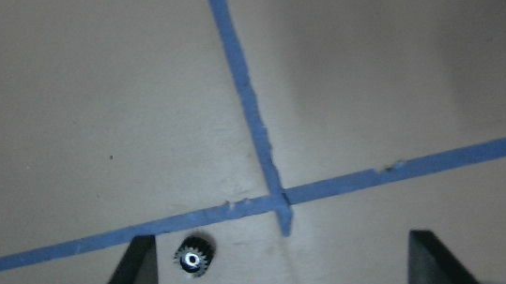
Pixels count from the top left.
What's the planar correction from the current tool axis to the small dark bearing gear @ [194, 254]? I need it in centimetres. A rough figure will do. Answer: Left by 5 centimetres / down by 7 centimetres.
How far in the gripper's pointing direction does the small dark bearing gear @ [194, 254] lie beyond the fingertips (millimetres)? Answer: About 123 millimetres.
